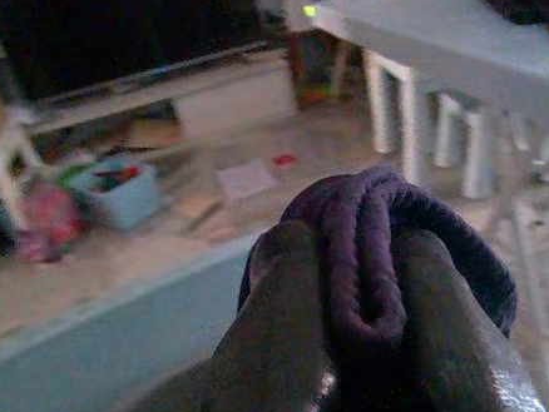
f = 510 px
### What depth would a depth sensor at the camera report for pixel (478, 253)? Tell me briefly.
The range from the camera to pixel (478, 253) is 95 millimeters.

### how far apart the dark purple cloth at (379, 247) and pixel (123, 370)
Tell me briefly.
The estimated distance from pixel (123, 370) to the dark purple cloth at (379, 247) is 392 millimeters.

### How far back is pixel (493, 277) relative to the dark purple cloth at (379, 247), as seen by the camera? Tell me briefly.
Relative to the dark purple cloth at (379, 247), pixel (493, 277) is further back by 23 millimeters.

